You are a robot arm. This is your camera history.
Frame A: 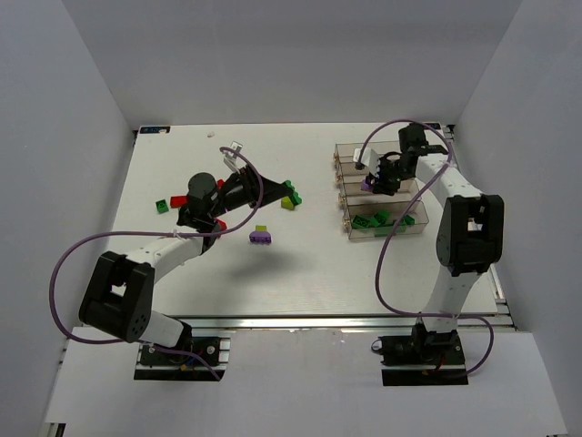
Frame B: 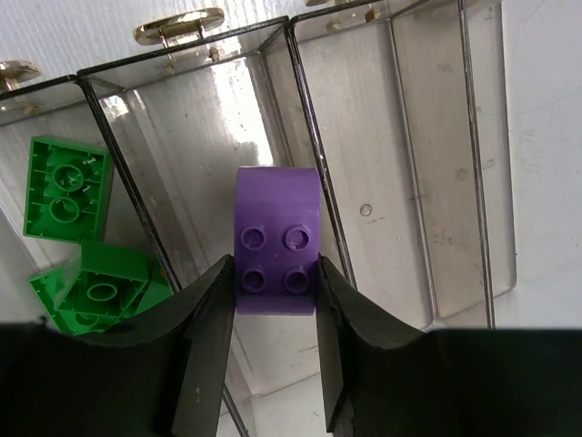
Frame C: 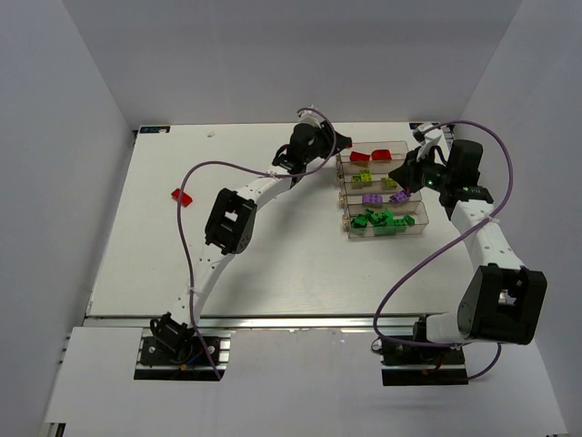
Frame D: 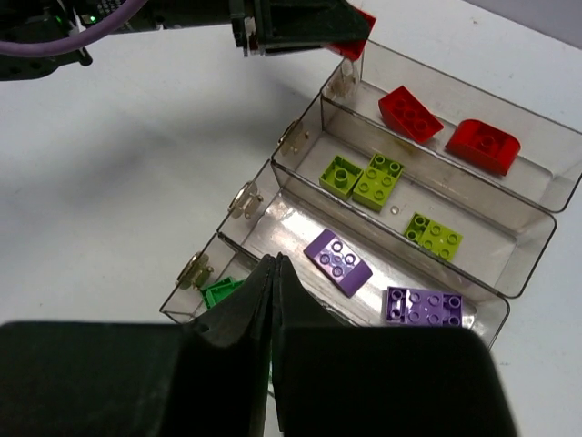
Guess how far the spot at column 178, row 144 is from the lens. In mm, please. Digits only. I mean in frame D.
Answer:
409
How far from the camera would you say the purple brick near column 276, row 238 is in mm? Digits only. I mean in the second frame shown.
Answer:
132
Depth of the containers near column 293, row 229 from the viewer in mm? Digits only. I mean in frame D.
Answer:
363
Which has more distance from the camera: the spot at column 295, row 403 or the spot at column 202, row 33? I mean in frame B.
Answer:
spot at column 295, row 403
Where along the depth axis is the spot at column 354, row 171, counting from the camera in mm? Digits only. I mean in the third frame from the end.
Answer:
228
